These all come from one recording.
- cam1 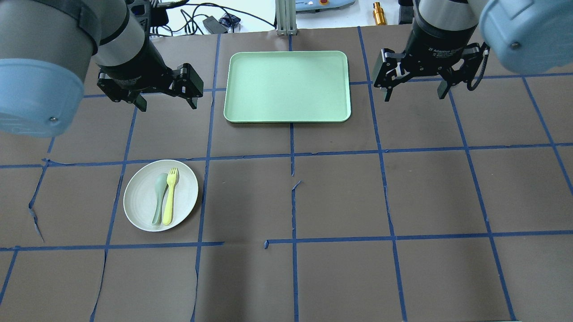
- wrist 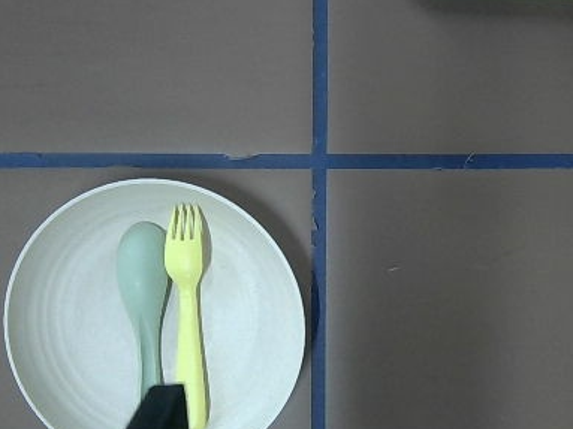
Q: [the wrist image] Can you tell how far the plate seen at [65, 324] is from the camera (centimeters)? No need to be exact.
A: 49 cm
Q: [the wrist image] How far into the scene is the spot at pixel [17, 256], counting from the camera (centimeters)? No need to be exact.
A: 50 cm
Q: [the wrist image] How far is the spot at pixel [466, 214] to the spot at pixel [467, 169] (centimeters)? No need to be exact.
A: 3 cm
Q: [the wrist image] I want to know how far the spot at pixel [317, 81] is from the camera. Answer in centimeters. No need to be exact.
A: 46 cm
